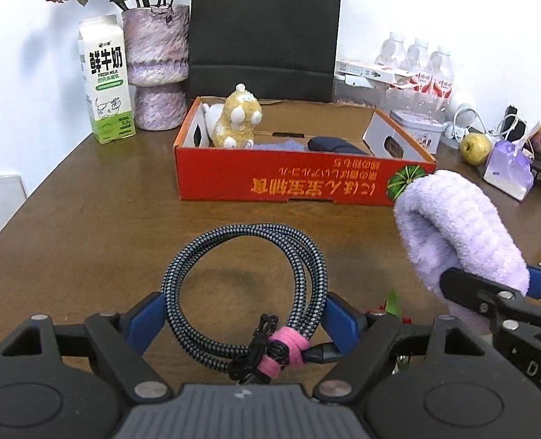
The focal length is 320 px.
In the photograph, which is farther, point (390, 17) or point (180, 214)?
point (390, 17)

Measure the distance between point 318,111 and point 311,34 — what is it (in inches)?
5.58

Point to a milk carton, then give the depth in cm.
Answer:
(104, 78), 44.3 cm

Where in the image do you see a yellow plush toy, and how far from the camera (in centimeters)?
(239, 116), 41.9 centimeters

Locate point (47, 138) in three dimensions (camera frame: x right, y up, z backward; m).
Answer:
(-0.573, 0.214, -0.647)

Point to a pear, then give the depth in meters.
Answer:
(475, 148), 0.532 meters

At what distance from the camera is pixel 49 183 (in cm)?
38.9

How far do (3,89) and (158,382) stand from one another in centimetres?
90.5

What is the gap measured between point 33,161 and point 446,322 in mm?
947

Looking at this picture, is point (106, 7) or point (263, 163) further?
point (106, 7)

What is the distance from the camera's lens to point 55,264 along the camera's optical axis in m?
0.267

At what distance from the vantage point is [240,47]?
48.0 cm

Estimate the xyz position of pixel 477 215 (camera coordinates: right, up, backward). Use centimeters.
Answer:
(11.5, 0.3, -14.6)

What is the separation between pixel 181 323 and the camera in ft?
0.455

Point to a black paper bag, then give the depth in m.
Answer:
(267, 28), 0.460 m

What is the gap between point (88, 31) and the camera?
39.2cm

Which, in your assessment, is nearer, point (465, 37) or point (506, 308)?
point (506, 308)

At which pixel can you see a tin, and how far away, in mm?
[418,129], 551 mm

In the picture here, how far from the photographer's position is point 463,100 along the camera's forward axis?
0.590 metres

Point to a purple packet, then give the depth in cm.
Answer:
(507, 171), 47.1 cm

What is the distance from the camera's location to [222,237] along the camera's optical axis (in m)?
0.173

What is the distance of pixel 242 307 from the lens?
255 mm

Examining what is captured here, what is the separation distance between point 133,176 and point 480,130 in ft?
2.487
